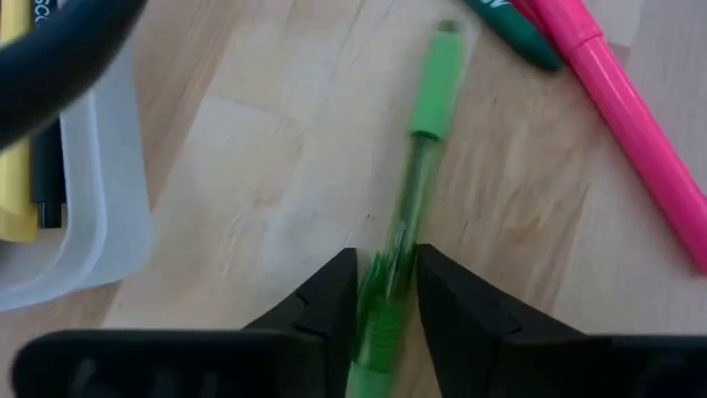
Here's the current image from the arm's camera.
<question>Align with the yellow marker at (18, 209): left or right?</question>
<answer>left</answer>
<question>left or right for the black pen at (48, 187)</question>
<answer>left</answer>
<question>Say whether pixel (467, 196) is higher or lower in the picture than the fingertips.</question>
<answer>higher</answer>
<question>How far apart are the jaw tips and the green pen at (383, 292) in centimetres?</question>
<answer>1.6</answer>
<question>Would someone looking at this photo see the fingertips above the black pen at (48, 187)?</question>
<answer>no</answer>
